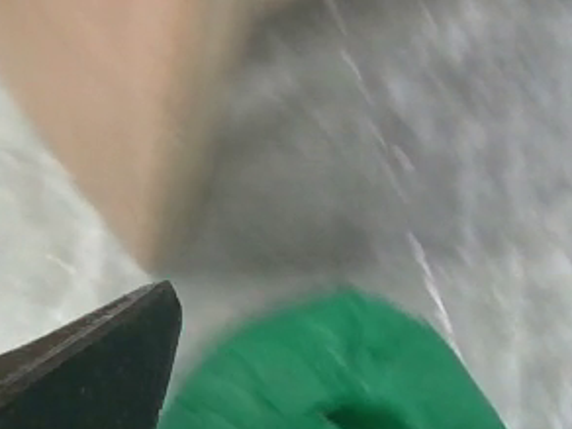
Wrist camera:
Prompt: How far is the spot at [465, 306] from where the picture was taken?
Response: 36.6 cm.

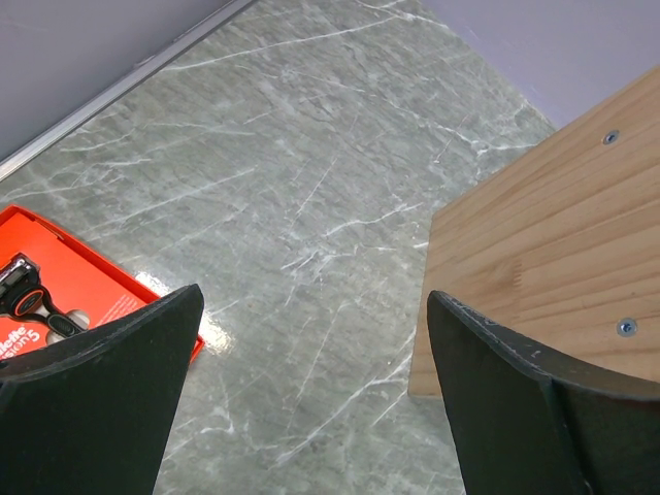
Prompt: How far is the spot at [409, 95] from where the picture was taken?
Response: 50.6 cm.

